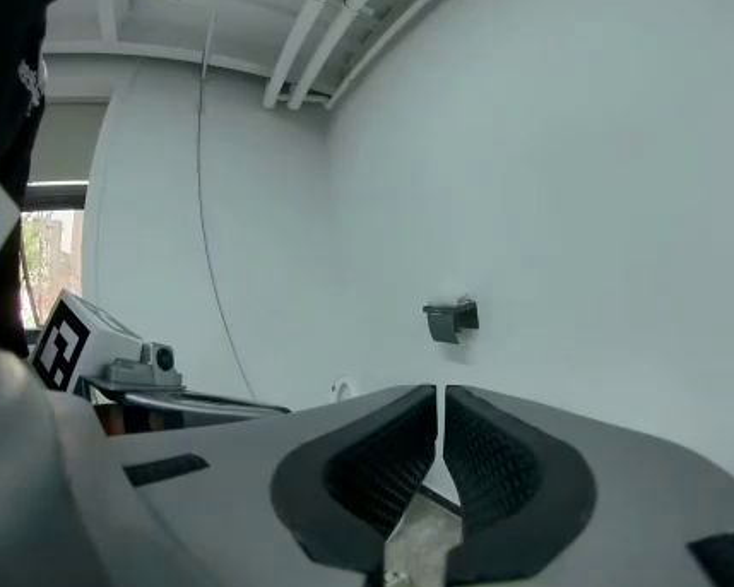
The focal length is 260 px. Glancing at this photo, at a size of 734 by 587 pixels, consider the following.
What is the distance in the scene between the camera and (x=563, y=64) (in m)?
0.414

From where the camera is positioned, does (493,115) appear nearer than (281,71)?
Yes

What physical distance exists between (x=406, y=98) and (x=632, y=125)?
987 mm

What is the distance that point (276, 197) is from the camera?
1672mm

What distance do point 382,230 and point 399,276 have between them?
0.260 m

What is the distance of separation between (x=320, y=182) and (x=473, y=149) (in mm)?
1309

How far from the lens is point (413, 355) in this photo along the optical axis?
3.863ft

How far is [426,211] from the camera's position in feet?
3.232

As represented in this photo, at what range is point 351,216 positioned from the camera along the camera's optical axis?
1536mm

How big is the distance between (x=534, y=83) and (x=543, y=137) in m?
0.193

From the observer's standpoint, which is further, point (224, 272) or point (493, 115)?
point (224, 272)

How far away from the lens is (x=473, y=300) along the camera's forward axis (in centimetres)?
84.0

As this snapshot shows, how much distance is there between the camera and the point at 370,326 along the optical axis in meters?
1.473

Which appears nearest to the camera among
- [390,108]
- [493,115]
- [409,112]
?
[493,115]

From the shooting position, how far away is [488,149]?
694 millimetres

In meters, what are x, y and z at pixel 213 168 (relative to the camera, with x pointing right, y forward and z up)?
(-1.006, 1.487, 0.735)

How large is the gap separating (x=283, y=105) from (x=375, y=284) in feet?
5.019

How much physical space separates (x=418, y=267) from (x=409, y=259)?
64mm

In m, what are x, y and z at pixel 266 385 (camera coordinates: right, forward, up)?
(-0.631, 1.608, -0.566)

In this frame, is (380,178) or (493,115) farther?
(380,178)

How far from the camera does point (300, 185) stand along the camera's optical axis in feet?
5.721

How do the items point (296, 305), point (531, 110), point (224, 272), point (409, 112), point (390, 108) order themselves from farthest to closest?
point (296, 305), point (224, 272), point (390, 108), point (409, 112), point (531, 110)

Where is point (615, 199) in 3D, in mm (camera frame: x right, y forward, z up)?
(578, 404, 215)
